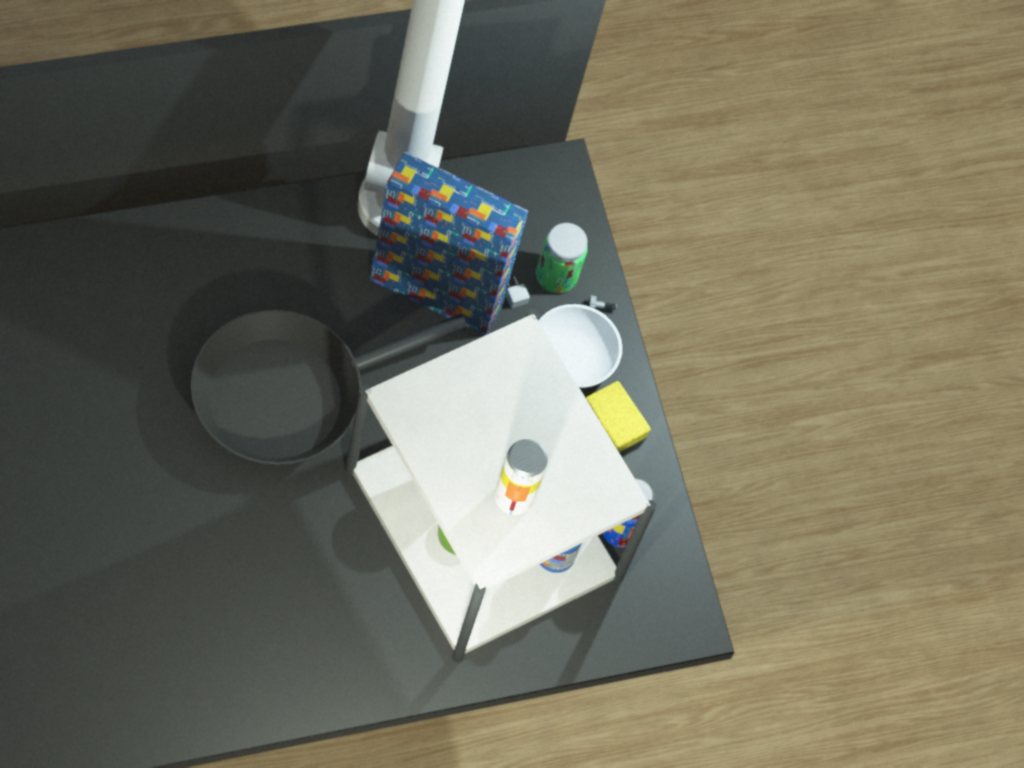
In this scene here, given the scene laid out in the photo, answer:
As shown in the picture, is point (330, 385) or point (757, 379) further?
point (757, 379)

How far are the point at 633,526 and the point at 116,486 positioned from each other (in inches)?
28.39

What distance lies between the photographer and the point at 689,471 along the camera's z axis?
484.5cm

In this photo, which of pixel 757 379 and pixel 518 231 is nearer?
pixel 518 231

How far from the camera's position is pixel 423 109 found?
379.8cm

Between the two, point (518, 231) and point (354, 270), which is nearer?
point (518, 231)

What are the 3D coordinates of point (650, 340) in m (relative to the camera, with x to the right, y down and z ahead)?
(0.250, -0.079, 4.946)

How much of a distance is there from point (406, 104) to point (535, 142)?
0.522 m

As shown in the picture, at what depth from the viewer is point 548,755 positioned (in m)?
4.589

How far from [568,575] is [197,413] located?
56.5 centimetres

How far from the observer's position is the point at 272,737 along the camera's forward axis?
368.9cm

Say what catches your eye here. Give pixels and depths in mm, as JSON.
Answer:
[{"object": "can", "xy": [521, 476], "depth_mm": 3466}, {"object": "bowl", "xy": [583, 342], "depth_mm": 3997}]

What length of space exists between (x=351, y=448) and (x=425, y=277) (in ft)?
0.956

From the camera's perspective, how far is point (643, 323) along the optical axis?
495.9cm

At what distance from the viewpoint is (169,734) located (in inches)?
144.57

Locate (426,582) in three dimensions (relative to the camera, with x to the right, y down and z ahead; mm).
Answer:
(-118, 275, 3794)

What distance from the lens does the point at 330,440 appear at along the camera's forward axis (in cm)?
385.3

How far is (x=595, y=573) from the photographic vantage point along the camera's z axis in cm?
383.2
